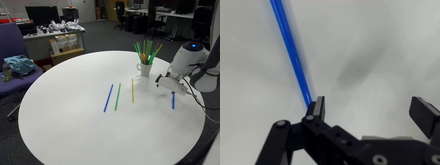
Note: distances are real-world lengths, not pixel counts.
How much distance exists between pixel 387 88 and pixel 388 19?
0.278 ft

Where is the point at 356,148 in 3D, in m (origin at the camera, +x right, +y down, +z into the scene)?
(0.013, 0.033, 0.079)

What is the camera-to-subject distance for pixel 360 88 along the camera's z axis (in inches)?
7.34

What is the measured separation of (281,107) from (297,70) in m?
0.057

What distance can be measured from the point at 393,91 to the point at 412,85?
1.01 inches

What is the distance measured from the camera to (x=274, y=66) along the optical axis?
15.6cm

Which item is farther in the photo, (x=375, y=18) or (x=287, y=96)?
(x=287, y=96)

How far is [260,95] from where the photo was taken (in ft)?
0.571

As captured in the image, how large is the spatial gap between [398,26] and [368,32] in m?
0.029

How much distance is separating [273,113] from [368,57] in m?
0.129

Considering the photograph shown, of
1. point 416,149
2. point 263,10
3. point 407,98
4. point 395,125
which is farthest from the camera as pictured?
point 395,125

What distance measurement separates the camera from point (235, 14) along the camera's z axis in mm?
126

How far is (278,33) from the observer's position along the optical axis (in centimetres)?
13.9

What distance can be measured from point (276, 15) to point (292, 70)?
0.177 ft

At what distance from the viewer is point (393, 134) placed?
254 millimetres

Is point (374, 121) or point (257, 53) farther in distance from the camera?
point (374, 121)

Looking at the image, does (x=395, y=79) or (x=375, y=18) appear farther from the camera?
(x=395, y=79)

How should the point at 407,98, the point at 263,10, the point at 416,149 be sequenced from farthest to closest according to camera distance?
1. the point at 407,98
2. the point at 263,10
3. the point at 416,149

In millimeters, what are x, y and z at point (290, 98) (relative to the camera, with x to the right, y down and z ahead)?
(-46, 19, 182)

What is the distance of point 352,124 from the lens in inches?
8.78

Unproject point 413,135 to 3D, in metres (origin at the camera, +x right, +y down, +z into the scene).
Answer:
(0.143, 0.091, 0.265)

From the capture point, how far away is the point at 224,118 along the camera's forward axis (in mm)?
185

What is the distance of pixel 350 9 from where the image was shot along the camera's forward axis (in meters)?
0.134
